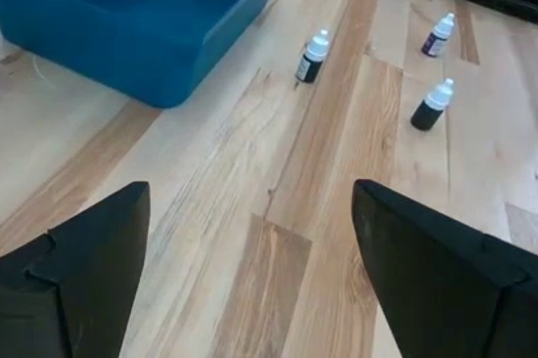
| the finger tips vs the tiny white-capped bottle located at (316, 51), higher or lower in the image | Lower. |
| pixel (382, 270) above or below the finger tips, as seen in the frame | Below. |
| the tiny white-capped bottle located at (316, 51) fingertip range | 288 millimetres. |
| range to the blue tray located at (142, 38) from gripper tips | 201 millimetres. |
